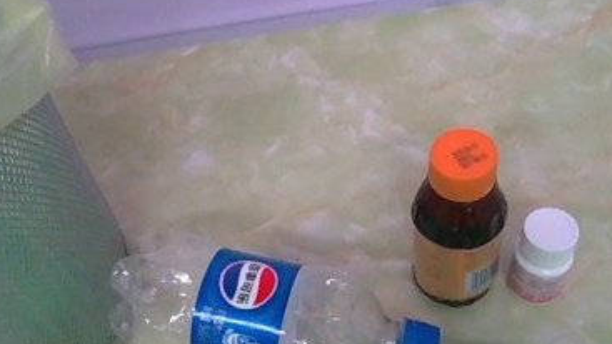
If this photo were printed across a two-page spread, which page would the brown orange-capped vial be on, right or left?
Right.

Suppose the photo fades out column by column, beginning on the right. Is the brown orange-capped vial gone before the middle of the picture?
Yes.

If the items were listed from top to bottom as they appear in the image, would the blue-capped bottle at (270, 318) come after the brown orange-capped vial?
Yes.

